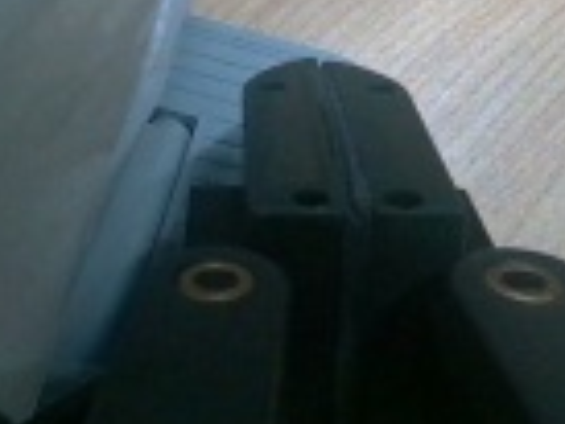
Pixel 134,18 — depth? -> 13.1 centimetres
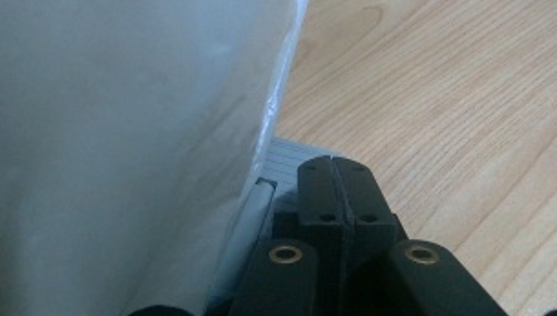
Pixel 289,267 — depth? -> 6.8 centimetres
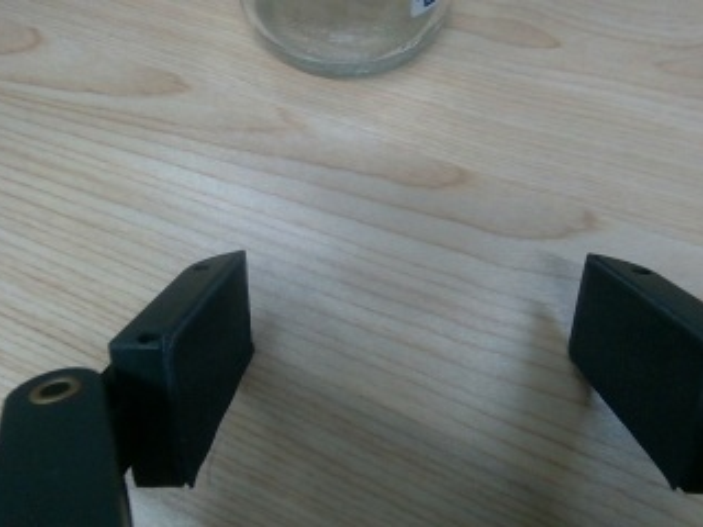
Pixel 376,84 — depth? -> 13.7 centimetres
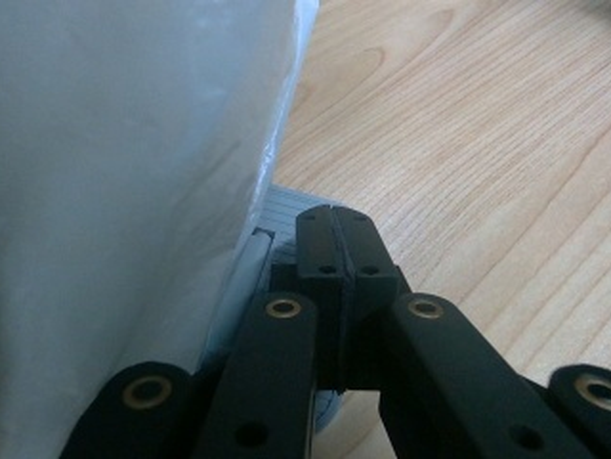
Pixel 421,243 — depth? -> 13.6 centimetres
